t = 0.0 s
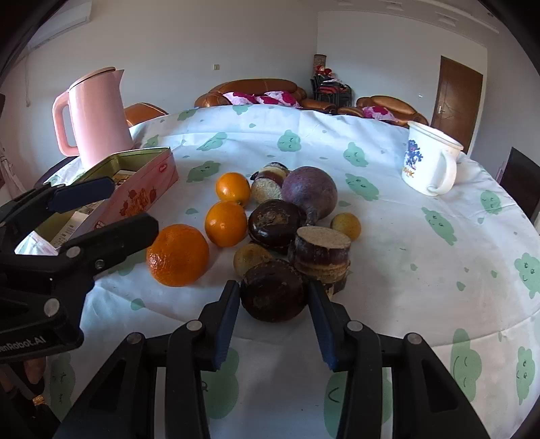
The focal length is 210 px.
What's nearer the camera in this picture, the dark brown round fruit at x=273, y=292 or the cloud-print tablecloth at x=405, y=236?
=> the dark brown round fruit
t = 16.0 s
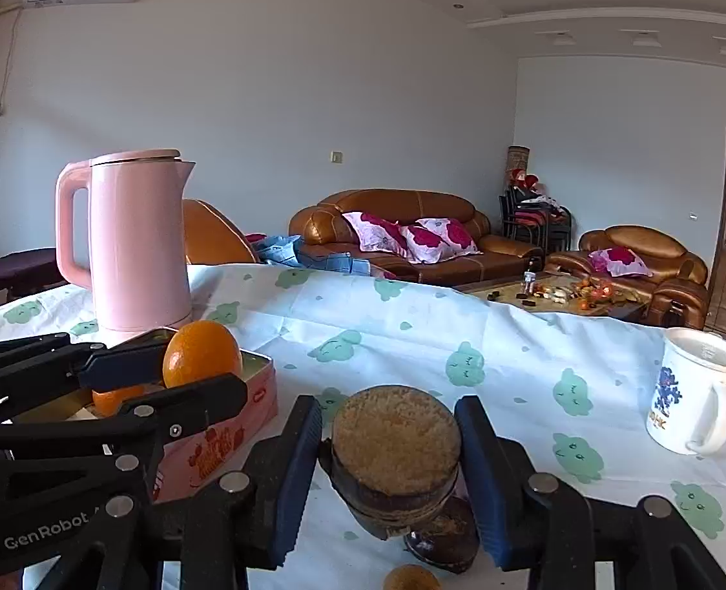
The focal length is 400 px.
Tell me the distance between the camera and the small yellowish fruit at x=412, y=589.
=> 14.8 centimetres
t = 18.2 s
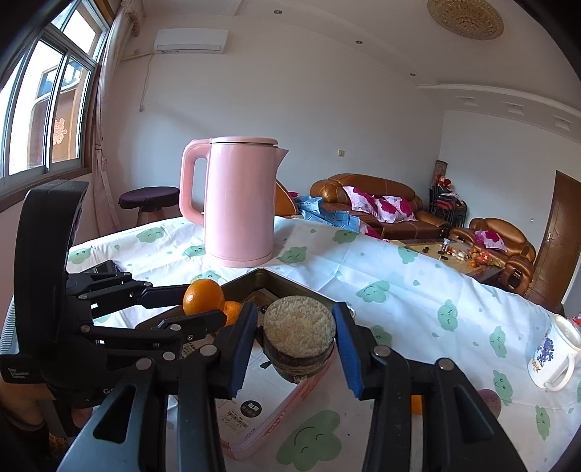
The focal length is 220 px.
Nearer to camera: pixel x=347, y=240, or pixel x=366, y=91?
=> pixel x=347, y=240
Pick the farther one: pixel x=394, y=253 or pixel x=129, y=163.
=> pixel x=129, y=163
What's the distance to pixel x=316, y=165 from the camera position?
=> 268.0 centimetres
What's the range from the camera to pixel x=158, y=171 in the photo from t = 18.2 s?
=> 192.7 centimetres
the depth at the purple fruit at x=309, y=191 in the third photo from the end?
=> 16.8 centimetres
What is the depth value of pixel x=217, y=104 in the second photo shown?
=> 231.6 centimetres
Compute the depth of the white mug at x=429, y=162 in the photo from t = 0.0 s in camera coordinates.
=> 22.0 centimetres
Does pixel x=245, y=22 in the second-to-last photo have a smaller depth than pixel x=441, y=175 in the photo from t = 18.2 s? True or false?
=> true
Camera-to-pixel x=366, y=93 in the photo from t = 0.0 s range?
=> 304.1 centimetres
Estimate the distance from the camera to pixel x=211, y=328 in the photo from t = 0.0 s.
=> 7.7 centimetres
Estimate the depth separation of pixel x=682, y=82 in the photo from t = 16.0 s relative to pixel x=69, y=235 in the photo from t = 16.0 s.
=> 219.0 centimetres
